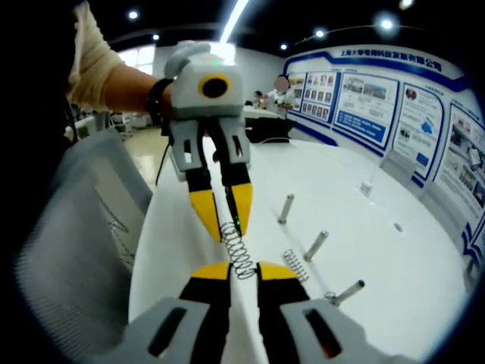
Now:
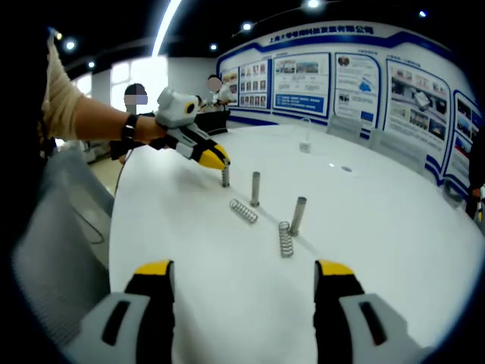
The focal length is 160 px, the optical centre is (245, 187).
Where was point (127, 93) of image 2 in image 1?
hidden
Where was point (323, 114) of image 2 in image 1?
[382, 144]
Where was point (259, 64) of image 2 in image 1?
[327, 75]
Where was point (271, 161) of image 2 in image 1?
[331, 199]
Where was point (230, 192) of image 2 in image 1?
[285, 233]
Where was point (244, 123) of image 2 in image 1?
[302, 132]
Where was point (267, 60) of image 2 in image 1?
[336, 72]
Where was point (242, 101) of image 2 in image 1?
[304, 108]
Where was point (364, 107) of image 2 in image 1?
[421, 149]
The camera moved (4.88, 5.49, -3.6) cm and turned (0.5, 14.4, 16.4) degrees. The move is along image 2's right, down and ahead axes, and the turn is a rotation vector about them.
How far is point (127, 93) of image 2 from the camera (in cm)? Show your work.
Same point in image 1: hidden, so can't triangulate
Depth ≈ 85.0 cm
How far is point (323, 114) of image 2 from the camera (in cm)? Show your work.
Same point in image 1: (382, 144)
Lens distortion: too large to triangulate
Depth ≈ 195.2 cm
